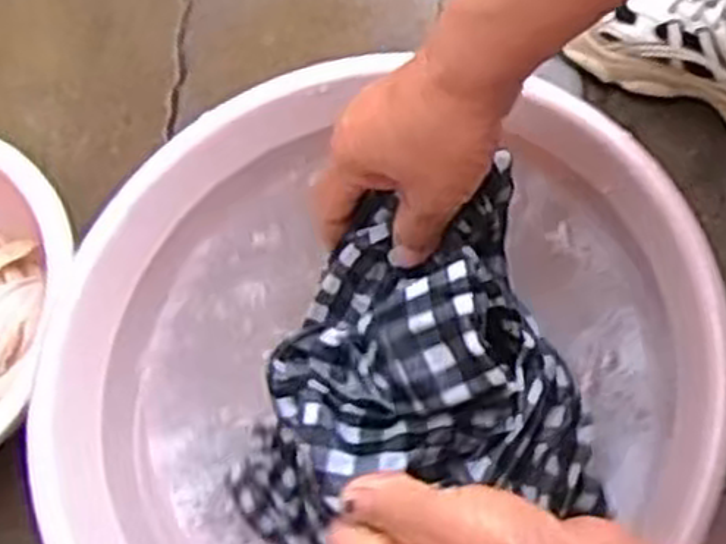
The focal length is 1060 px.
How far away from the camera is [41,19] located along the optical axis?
2.560ft

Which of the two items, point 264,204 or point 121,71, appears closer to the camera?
point 264,204

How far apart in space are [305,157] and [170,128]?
15.6cm

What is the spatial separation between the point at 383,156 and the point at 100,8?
410mm

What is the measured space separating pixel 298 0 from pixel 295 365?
35.5 centimetres

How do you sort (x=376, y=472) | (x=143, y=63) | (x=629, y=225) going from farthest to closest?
(x=143, y=63) > (x=629, y=225) > (x=376, y=472)

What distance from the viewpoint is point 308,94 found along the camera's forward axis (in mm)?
573

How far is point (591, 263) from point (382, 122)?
0.605 ft

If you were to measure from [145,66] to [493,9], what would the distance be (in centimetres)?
43.2

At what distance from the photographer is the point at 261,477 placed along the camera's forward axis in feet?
1.901

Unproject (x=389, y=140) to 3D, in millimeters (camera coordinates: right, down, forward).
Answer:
(11, -53, 429)

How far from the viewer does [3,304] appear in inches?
25.89

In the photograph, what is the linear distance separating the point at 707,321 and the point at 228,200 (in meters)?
0.274

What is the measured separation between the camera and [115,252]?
0.570 metres

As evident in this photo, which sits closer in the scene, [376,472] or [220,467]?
[376,472]

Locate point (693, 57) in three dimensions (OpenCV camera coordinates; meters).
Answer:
(0.197, -0.129, 0.613)

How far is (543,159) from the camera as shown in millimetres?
570

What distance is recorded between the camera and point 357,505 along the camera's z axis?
1.327ft

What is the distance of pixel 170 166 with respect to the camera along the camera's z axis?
22.56 inches

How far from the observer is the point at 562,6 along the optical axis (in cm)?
35.5

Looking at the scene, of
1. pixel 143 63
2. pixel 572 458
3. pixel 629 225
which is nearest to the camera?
pixel 572 458

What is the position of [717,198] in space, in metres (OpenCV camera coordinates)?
(0.229, -0.047, 0.662)

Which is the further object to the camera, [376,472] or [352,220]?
[352,220]
